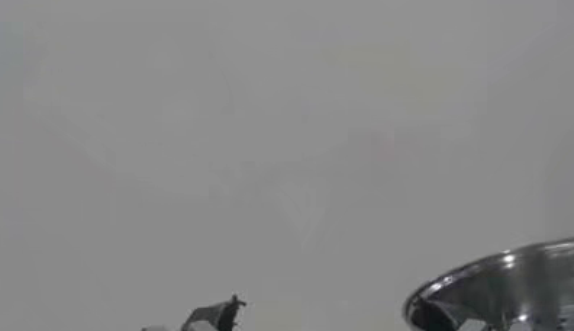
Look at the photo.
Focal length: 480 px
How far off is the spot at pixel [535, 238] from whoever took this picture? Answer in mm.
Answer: About 699 millimetres.
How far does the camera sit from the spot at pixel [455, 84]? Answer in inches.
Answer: About 27.3 inches.
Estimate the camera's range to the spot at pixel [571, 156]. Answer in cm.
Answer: About 72.1 centimetres.
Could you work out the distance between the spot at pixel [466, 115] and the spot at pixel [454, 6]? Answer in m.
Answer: About 0.154 metres.
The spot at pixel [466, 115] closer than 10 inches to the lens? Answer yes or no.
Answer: No.
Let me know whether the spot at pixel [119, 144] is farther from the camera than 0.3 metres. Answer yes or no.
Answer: Yes.
